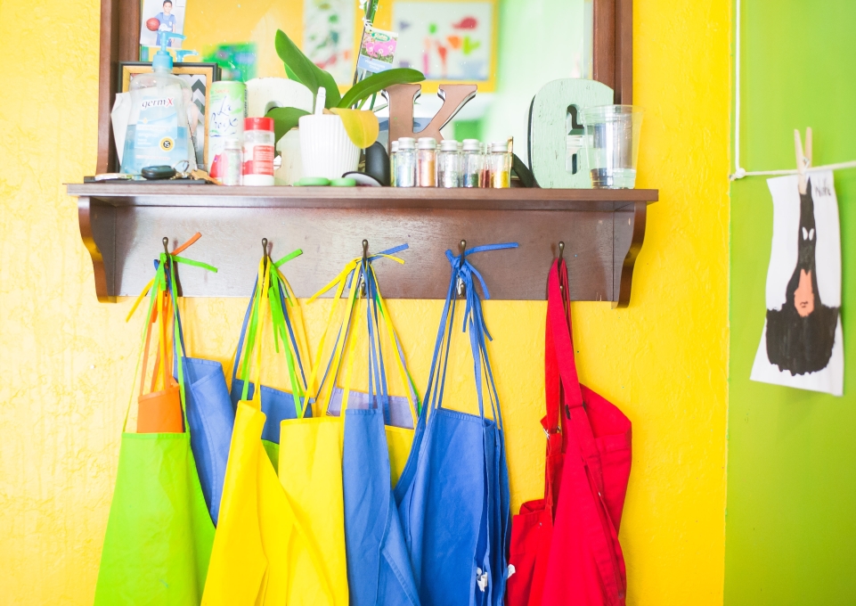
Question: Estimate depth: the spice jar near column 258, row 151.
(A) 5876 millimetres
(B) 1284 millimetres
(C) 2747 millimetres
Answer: (B)

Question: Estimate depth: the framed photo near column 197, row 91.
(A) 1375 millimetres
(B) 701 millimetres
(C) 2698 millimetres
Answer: (A)

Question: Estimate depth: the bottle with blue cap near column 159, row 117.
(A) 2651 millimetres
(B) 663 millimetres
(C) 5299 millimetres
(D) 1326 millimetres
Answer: (D)

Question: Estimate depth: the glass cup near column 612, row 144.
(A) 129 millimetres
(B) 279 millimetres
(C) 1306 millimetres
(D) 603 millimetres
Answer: (C)

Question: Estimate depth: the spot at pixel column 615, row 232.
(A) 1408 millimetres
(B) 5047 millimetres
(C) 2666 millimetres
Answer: (A)

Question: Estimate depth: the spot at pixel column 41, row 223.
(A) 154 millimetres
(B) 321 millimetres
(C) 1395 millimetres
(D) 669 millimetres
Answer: (C)

